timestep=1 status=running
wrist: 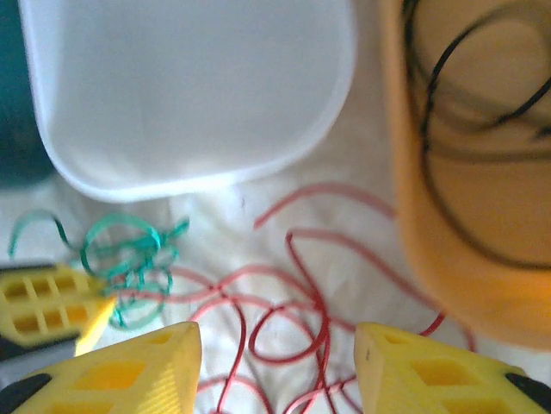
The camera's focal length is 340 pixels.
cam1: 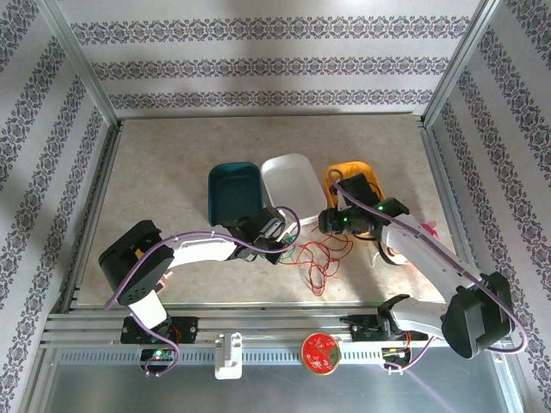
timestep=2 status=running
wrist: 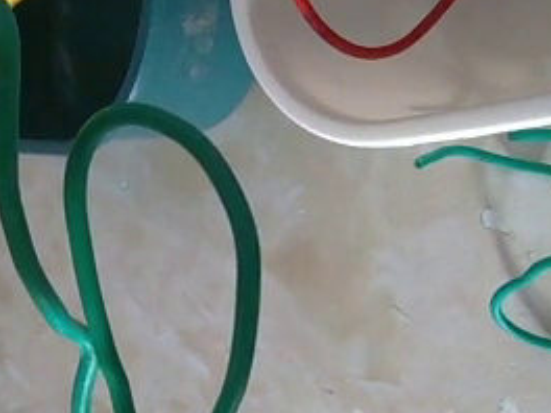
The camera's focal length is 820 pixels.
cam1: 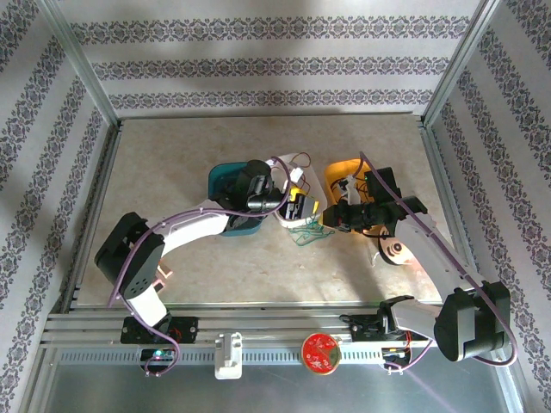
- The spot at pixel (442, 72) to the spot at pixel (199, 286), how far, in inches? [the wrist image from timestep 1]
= 7.6
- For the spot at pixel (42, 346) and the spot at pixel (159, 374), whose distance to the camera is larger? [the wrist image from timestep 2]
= spot at pixel (42, 346)
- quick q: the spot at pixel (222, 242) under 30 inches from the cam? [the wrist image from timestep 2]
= Yes
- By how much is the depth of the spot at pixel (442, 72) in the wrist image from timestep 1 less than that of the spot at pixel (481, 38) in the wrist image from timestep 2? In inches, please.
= 2.3
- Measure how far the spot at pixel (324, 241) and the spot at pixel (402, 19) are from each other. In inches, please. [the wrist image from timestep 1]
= 5.2
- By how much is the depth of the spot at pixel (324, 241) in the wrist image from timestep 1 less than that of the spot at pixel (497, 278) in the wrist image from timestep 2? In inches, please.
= 1.4
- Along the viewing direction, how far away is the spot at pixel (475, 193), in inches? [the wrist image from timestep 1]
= 7.0
